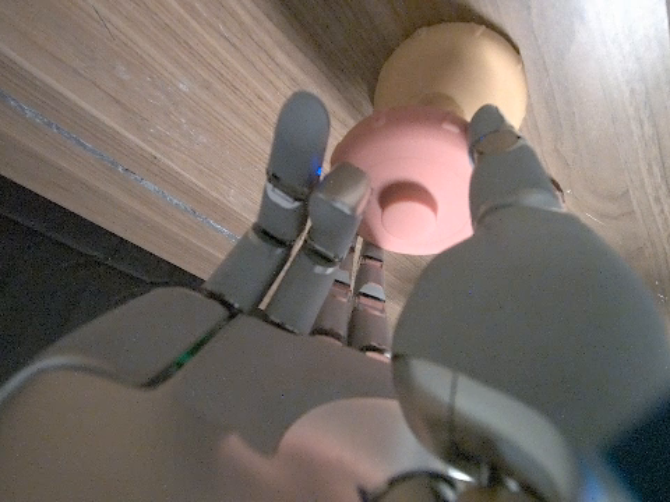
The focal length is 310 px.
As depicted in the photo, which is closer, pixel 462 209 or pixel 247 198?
pixel 462 209

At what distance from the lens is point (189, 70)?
0.813ft

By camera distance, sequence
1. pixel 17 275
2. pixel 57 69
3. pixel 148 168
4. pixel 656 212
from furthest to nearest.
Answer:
pixel 17 275 → pixel 148 168 → pixel 57 69 → pixel 656 212

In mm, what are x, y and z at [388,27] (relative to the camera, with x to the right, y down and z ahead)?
(31, -117, 179)

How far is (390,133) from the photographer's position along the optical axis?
12.1 cm

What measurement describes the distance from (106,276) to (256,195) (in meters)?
0.391

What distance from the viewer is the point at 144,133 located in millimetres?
328

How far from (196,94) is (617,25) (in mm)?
276

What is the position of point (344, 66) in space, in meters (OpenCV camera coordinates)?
(0.007, -0.110, 0.206)

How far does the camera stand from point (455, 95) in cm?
16.3

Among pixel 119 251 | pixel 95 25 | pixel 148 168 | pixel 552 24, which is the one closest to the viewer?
pixel 552 24

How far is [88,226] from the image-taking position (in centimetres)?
57.2

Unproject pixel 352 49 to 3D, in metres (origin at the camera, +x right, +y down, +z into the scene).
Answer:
(0.011, -0.114, 0.195)

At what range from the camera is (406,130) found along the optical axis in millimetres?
118

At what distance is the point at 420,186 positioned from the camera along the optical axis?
0.416 ft

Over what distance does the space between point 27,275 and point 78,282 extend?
6.0cm

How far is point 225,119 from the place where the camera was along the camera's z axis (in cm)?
27.8

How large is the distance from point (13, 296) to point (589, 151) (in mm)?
721

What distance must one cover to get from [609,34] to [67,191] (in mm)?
637

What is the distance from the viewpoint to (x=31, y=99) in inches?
13.25

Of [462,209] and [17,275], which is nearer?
[462,209]

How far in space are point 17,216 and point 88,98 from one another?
1.132 ft

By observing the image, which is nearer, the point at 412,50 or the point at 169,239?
the point at 412,50
